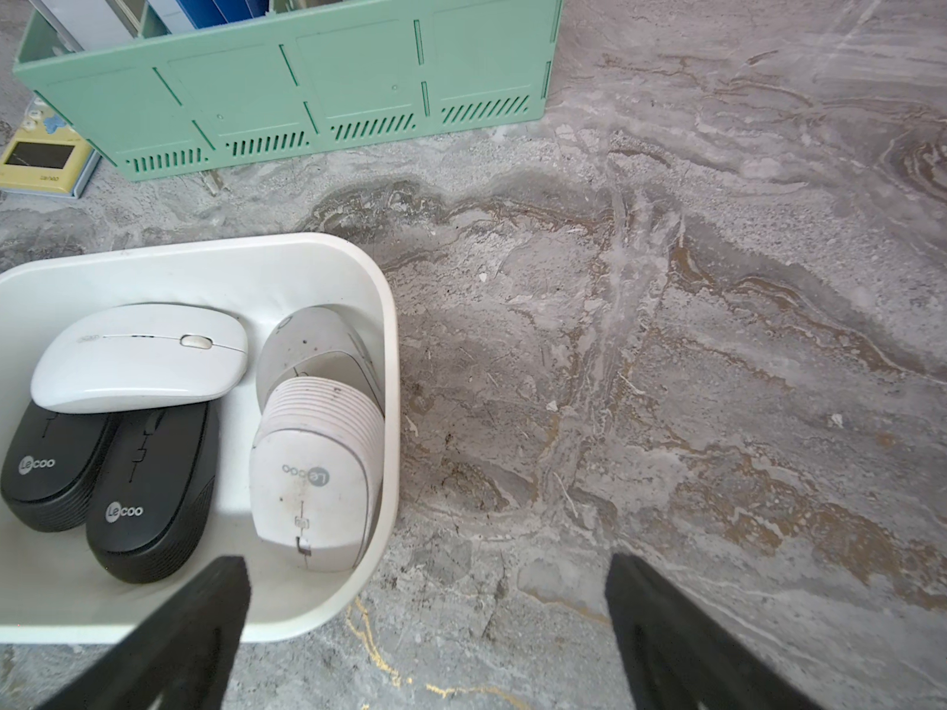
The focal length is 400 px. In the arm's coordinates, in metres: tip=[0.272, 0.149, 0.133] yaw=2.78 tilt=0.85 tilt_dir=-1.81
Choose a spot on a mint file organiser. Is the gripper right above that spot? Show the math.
Mint file organiser: pixel (353, 72)
Going straight down, the gripper lands at: (465, 544)
Gap right in the image ≈ -0.061 m
Gap up in the image ≈ 0.256 m
Image right, in the arm's axes = (cos(yaw), sin(yaw)) = (cos(2.78), sin(2.78)) = (-0.935, 0.354)
Image up, in the arm's axes = (-sin(yaw), cos(yaw)) = (-0.354, -0.935)
Move = gap right × image right + gap up × image up = -0.061 × (-0.935, 0.354) + 0.256 × (-0.354, -0.935) = (-0.034, -0.261) m
Goal = tip + move = (0.272, 0.149) + (-0.034, -0.261) = (0.238, -0.112) m
Length of the move = √((-0.034)² + (-0.261)²) = 0.263 m
Lined up (within 0.02 m)? 0.263 ≥ 0.02, so no
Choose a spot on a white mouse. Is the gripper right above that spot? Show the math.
White mouse: pixel (147, 356)
Going straight down, the gripper lands at: (465, 544)
Gap right in the image ≈ -0.169 m
Gap up in the image ≈ 0.088 m
Image right, in the arm's axes = (cos(yaw), sin(yaw)) = (cos(2.78), sin(2.78)) = (-0.935, 0.354)
Image up, in the arm's axes = (-sin(yaw), cos(yaw)) = (-0.354, -0.935)
Move = gap right × image right + gap up × image up = -0.169 × (-0.935, 0.354) + 0.088 × (-0.354, -0.935) = (0.127, -0.142) m
Goal = tip + move = (0.272, 0.149) + (0.127, -0.142) = (0.399, 0.007) m
Length of the move = √(0.127² + (-0.142)²) = 0.191 m
Lined up (within 0.02 m)? 0.191 ≥ 0.02, so no
